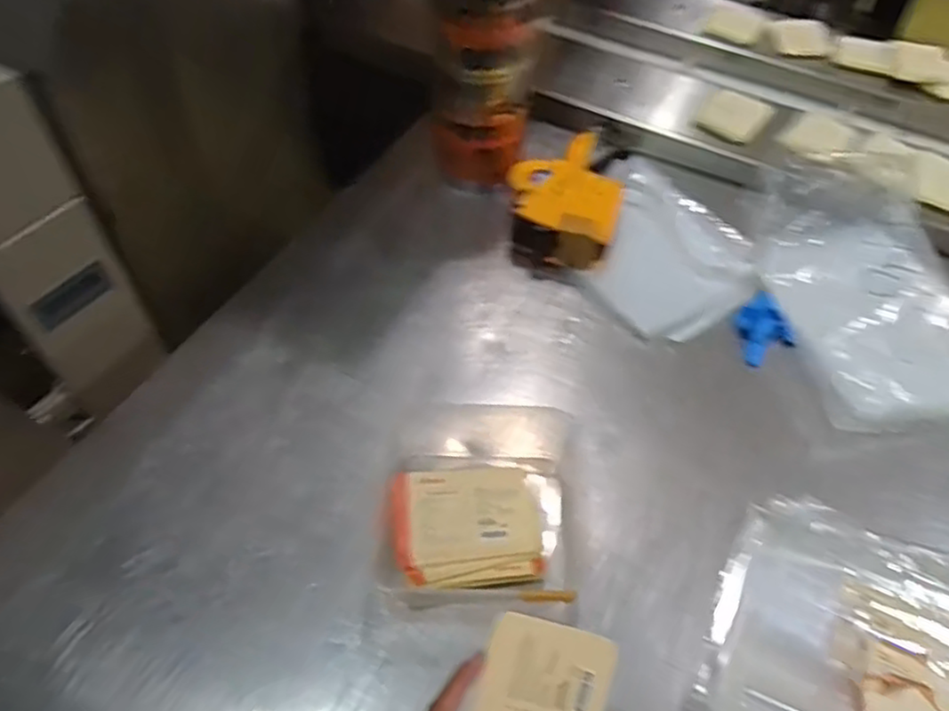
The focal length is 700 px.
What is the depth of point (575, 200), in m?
0.901
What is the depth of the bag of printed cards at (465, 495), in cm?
70.3
